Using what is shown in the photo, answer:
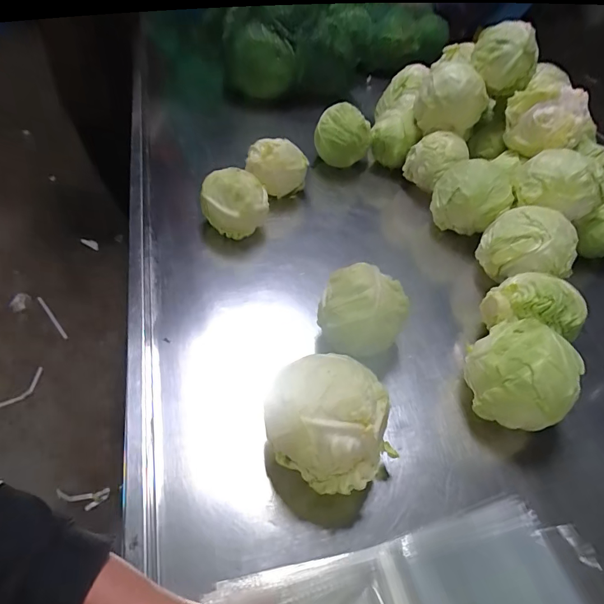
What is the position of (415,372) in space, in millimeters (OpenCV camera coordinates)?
(152, 94, 536)

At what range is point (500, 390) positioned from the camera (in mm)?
441

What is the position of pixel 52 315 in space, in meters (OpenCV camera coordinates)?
(-0.819, 0.043, 1.313)

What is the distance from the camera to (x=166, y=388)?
488 mm

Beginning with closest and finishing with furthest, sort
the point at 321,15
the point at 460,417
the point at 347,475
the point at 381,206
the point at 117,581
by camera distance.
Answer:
1. the point at 117,581
2. the point at 347,475
3. the point at 460,417
4. the point at 381,206
5. the point at 321,15

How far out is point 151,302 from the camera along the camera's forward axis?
22.46 inches

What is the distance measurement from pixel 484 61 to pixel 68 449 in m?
1.302

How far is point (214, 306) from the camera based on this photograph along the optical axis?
22.44 inches

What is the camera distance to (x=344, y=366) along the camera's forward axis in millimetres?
380

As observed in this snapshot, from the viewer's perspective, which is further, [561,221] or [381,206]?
[381,206]

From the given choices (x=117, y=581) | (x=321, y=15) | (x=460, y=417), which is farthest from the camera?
(x=321, y=15)

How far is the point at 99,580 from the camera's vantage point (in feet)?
0.862

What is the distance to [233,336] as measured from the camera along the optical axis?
55.9cm

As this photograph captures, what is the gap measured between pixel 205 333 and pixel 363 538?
31.1 centimetres

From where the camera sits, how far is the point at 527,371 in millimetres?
420

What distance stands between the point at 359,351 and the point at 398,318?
2.43 inches

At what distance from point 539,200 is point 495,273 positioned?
0.133m

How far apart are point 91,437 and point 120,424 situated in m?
0.081

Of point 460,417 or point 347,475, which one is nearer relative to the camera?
point 347,475

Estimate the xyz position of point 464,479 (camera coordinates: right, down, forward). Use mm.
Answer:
(182, 199, 448)

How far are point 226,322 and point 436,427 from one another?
1.009 ft

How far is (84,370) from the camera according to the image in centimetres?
120.4

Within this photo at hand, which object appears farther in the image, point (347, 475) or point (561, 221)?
point (561, 221)
